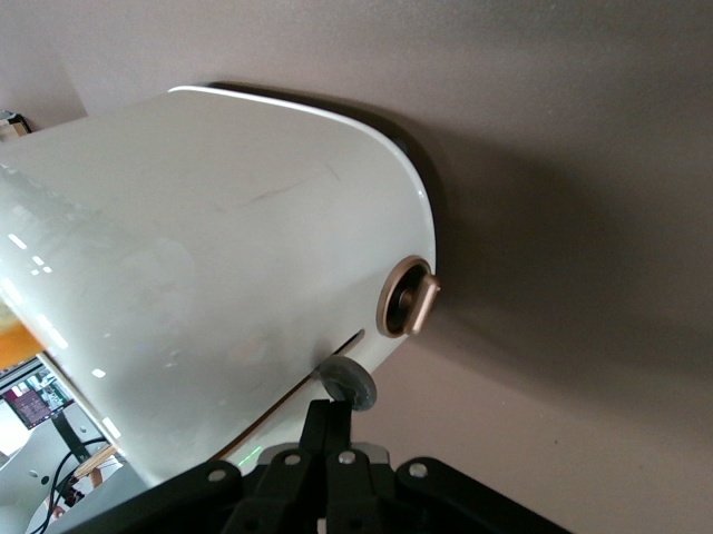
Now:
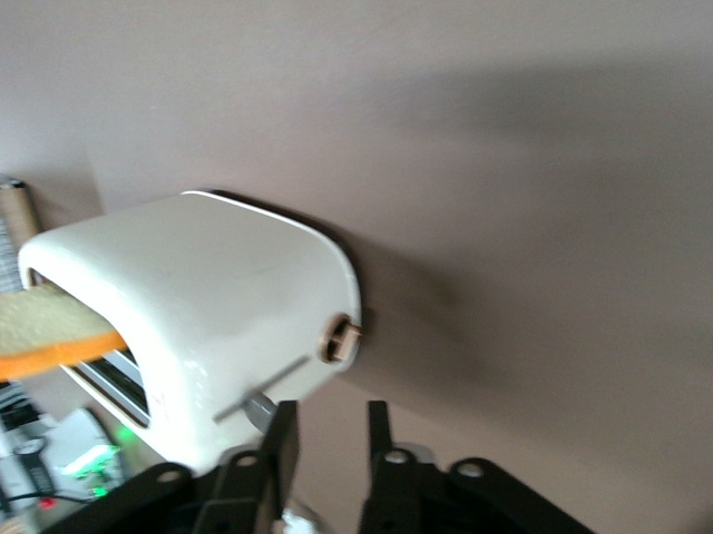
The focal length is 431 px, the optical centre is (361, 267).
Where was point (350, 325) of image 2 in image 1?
[429, 276]
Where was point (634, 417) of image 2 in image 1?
out of view
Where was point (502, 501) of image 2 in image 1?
on the gripper
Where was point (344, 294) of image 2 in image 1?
[415, 224]
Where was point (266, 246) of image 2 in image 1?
[278, 152]
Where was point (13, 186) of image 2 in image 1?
[10, 121]
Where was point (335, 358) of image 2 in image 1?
[405, 330]
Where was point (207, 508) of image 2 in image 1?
on the gripper
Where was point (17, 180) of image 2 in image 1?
[13, 114]
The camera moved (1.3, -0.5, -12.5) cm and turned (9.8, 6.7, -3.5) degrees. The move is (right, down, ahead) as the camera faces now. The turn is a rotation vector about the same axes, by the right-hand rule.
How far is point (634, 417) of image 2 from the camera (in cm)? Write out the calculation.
In image 1: out of view, so can't triangulate
Estimated depth ≈ 25.5 cm
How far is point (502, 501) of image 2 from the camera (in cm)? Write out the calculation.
In image 1: it moves with the camera, so can't triangulate
Estimated depth ≈ 9.0 cm
